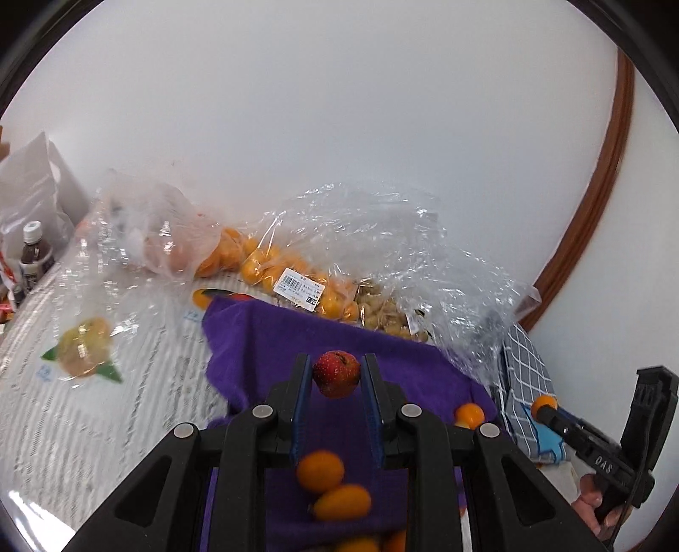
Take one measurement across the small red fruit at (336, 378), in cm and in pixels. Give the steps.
Physical size: about 2.2 cm
Edge pixels: (336, 350), (336, 398)
Size in pixels = 398 - 350 = 48 px
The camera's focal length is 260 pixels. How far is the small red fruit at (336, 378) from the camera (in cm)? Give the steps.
Depth = focal length * physical size / size in pixels = 260 * 2.2 / 48 = 11.9 cm
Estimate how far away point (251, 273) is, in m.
0.32
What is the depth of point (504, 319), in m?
0.34
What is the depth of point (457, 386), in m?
0.33
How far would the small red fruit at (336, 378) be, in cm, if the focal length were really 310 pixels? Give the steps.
Depth = focal length * physical size / size in pixels = 310 * 2.2 / 48 = 14.2 cm
